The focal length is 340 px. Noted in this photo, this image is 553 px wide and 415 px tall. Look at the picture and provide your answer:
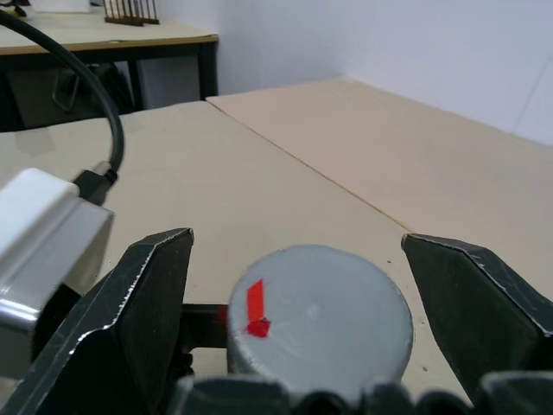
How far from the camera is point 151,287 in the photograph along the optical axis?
7.0cm

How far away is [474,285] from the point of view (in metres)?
0.071

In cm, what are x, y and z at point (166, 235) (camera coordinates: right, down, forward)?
(-2.8, 0.7, 8.9)

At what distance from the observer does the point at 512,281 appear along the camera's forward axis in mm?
66

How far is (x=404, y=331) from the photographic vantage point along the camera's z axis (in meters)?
0.082

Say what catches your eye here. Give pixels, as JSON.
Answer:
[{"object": "small wooden slatted rack", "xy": [131, 11]}]

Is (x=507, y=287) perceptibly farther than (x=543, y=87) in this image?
No

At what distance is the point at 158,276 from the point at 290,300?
30 millimetres

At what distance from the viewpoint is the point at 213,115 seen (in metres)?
0.606

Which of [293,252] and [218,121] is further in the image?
[218,121]

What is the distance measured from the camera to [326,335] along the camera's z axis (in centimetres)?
7.2

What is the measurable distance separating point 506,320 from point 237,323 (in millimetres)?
53

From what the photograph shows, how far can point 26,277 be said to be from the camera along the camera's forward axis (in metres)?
0.091

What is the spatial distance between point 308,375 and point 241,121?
0.554 meters

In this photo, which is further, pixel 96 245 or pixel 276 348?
pixel 96 245

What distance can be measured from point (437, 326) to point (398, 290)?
12 millimetres

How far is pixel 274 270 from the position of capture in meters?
0.085

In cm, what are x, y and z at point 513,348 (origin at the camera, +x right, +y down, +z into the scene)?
(4.4, 2.6, 6.2)
